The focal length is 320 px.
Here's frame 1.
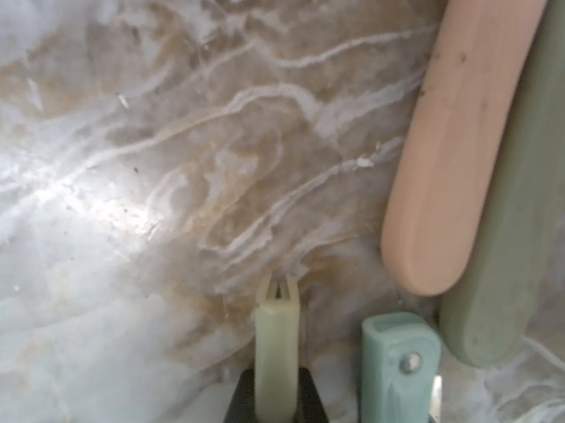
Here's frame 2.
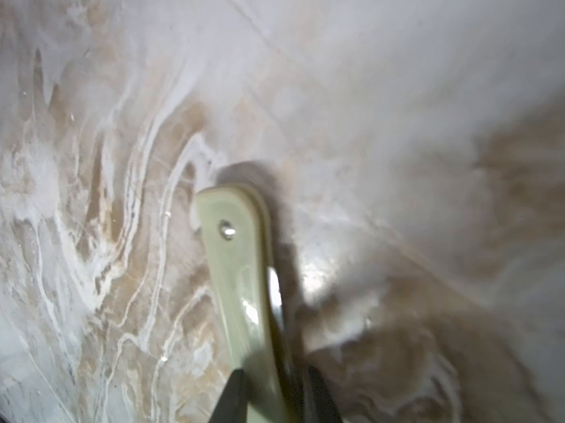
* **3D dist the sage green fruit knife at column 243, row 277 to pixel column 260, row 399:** 0.038 meters
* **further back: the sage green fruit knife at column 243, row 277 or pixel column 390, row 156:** the sage green fruit knife at column 243, row 277
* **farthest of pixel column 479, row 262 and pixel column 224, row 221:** pixel column 224, row 221
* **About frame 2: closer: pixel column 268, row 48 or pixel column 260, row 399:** pixel column 268, row 48
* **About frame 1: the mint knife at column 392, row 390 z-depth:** 0.092 meters
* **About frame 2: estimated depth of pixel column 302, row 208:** 0.083 meters
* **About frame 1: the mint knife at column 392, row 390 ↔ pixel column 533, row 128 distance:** 0.074 meters
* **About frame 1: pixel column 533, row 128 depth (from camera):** 0.079 meters
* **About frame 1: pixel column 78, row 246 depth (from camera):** 0.080 meters
